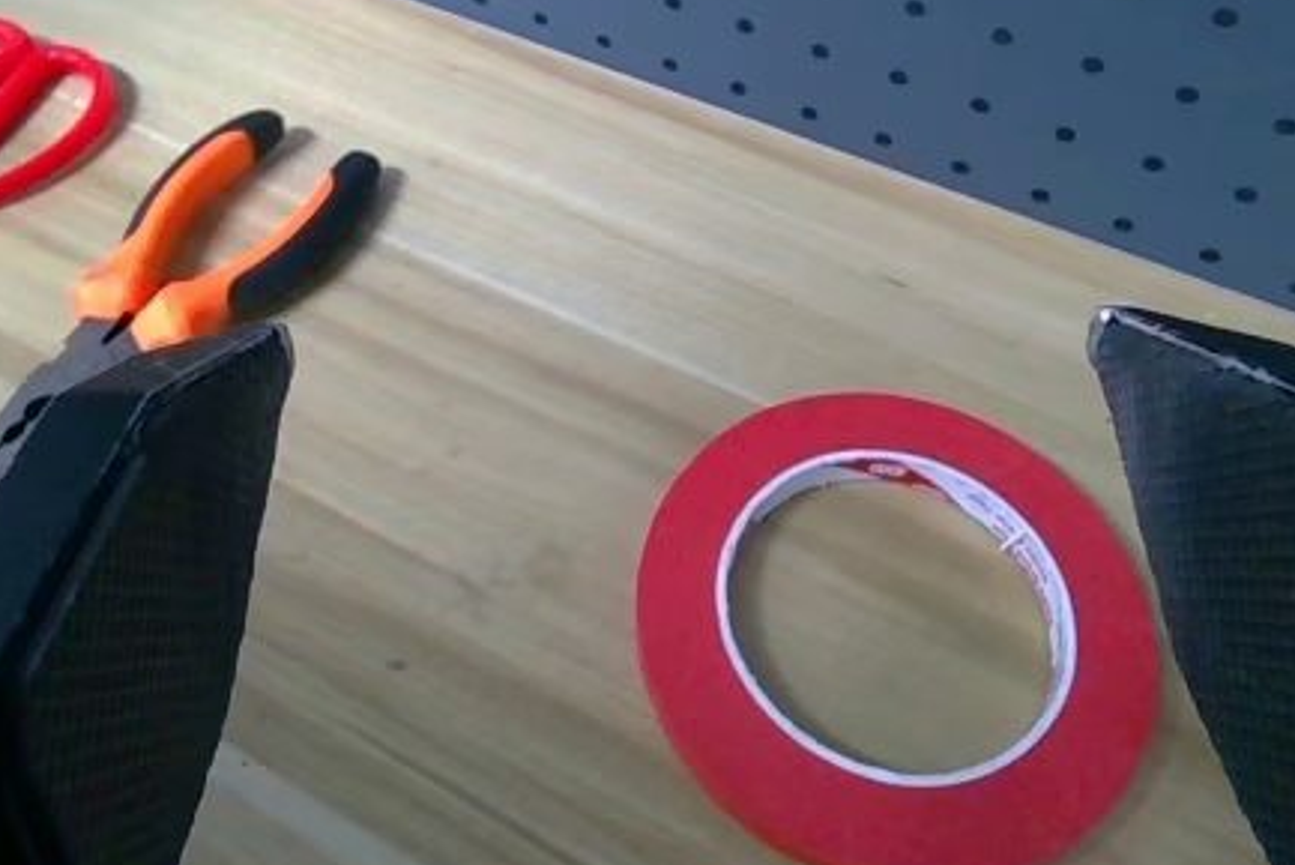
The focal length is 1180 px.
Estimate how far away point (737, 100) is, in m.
0.400
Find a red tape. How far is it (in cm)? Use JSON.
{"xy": [1003, 818], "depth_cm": 24.6}
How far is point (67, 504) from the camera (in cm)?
6.6
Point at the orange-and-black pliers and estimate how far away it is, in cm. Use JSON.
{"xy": [133, 309], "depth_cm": 32.1}
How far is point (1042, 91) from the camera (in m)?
0.345
